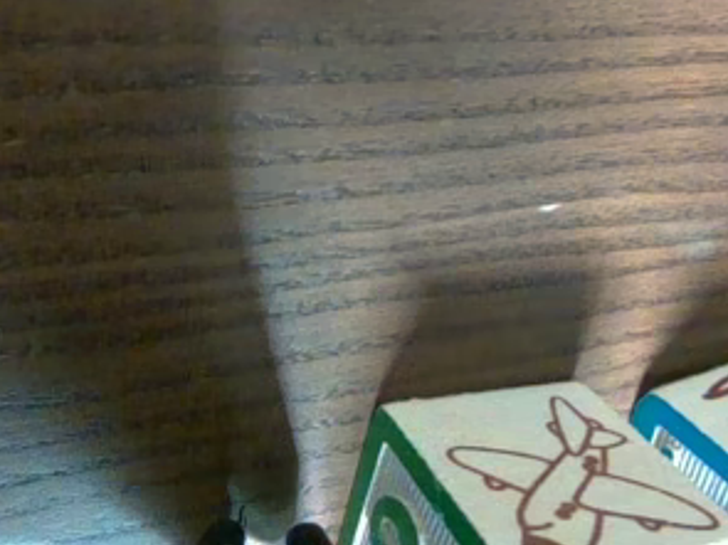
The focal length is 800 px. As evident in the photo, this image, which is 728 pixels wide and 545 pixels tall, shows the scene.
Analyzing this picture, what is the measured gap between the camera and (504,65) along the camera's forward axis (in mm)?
81

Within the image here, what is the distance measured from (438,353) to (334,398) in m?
0.014

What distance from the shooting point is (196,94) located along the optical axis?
0.221 ft

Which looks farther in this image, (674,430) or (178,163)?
(674,430)

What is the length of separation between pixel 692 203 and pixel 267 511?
0.064 metres

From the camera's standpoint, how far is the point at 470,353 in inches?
3.89

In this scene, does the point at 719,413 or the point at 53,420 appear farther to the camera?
the point at 719,413

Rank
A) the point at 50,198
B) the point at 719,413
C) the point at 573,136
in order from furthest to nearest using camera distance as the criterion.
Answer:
the point at 719,413 → the point at 573,136 → the point at 50,198

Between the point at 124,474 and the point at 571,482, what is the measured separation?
0.048 meters

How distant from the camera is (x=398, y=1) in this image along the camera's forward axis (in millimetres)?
72

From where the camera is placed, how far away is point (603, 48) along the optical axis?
0.281ft

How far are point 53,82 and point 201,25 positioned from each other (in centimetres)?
1.3

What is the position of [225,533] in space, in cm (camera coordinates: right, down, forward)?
(-1.5, 2.9, 8.7)

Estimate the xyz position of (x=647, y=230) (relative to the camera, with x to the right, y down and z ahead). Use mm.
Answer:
(34, -5, 103)

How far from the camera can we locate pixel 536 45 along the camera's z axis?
82 mm

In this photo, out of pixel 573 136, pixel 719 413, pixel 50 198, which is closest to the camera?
pixel 50 198

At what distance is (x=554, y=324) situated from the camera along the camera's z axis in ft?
0.339

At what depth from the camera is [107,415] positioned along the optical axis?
79 mm

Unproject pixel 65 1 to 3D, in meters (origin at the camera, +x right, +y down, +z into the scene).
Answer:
(-0.023, -0.021, 0.059)

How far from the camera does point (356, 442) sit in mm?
97

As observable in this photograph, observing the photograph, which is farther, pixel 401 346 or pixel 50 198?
pixel 401 346

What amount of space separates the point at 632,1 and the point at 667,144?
0.76 inches
